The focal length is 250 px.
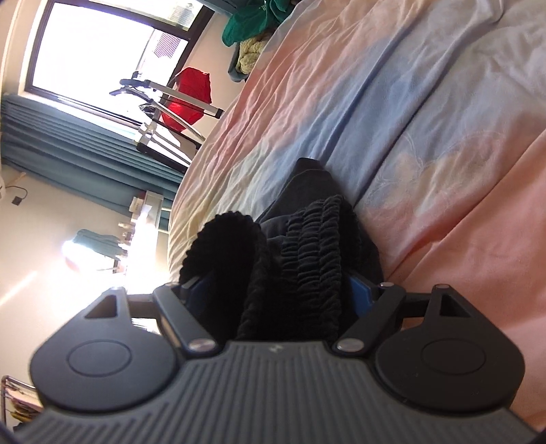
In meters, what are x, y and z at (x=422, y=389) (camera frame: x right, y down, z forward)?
(0.031, 0.037, 0.037)

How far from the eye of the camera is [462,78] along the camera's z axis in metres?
0.159

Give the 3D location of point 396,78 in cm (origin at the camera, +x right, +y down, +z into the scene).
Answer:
(13.0, -14.6, 22.9)

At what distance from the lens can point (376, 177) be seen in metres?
0.223

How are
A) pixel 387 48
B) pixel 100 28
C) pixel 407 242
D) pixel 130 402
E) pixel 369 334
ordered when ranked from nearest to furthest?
pixel 130 402 < pixel 369 334 < pixel 407 242 < pixel 387 48 < pixel 100 28

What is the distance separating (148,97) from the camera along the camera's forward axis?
1131mm

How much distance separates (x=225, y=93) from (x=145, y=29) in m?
0.855

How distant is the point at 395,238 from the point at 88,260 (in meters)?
2.158

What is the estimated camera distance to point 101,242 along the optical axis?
5.706 ft

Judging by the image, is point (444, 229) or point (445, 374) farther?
point (444, 229)

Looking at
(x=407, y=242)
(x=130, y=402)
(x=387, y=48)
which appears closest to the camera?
(x=130, y=402)

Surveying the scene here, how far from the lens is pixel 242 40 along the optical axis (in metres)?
1.256

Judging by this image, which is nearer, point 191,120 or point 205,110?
point 205,110

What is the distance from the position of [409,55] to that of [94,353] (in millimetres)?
337

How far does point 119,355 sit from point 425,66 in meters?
0.302

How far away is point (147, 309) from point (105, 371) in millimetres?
41

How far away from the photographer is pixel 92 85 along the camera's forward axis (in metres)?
1.520

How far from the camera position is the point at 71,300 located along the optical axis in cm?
130.7

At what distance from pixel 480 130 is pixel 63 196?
2.719m

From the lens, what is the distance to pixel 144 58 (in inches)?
59.43

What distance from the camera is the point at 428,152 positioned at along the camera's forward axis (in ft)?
0.589

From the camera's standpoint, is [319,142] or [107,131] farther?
[107,131]

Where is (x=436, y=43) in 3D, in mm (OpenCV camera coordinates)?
(171, -182, 188)
